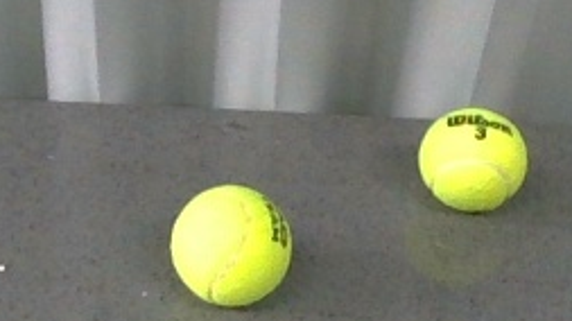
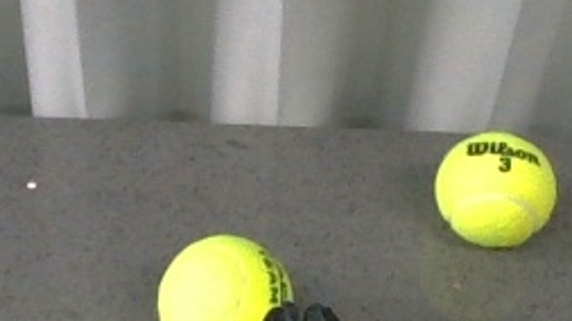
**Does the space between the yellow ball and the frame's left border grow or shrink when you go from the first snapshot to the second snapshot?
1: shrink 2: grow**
2

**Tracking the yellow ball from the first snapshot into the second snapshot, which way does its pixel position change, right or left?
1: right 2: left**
1

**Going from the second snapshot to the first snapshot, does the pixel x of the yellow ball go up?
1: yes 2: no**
2

